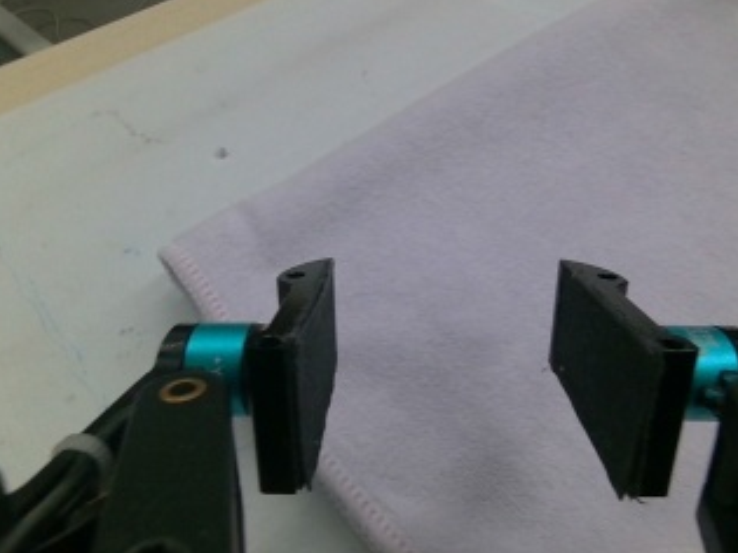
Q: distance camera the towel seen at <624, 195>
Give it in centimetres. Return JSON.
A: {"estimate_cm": 20.1}
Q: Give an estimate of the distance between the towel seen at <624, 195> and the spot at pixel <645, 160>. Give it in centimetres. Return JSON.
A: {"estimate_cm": 2.4}
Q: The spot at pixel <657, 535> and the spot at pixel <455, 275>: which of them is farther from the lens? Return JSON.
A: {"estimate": "spot at pixel <455, 275>"}
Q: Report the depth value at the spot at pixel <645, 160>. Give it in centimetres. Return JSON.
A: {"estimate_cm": 21.0}
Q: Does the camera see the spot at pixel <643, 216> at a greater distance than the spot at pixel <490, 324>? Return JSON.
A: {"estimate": true}
